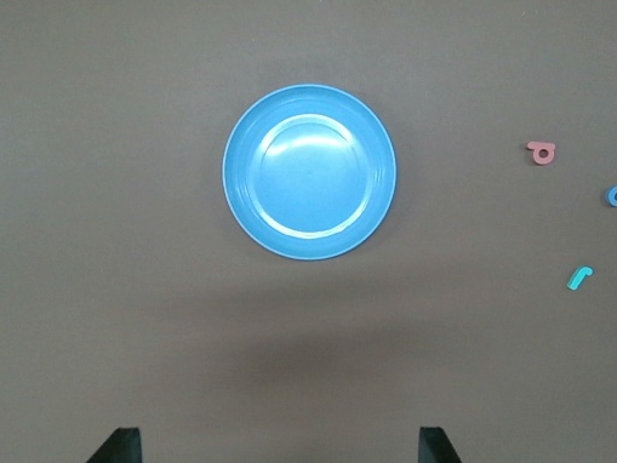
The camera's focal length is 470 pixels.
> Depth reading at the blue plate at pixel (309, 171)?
about 55.7 cm
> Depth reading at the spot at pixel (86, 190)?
about 56.6 cm
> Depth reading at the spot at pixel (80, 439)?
about 60.0 cm
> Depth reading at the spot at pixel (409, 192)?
about 56.3 cm
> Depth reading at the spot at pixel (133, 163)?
about 56.2 cm
